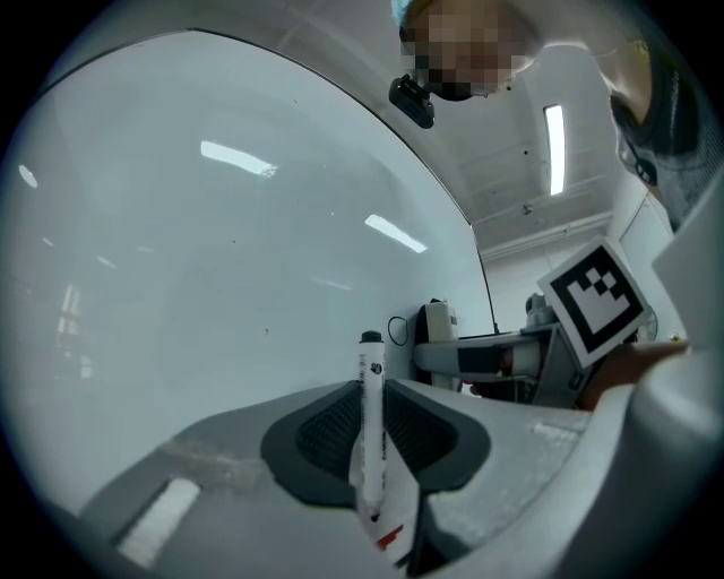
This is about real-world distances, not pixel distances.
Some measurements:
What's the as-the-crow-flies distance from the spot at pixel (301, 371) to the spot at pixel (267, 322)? 37 millimetres
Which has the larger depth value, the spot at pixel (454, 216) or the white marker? The spot at pixel (454, 216)
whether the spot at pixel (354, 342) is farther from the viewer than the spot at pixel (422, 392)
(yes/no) Yes
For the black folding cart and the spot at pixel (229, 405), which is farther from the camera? Not in the image
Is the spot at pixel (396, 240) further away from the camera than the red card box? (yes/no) Can't see any red card box
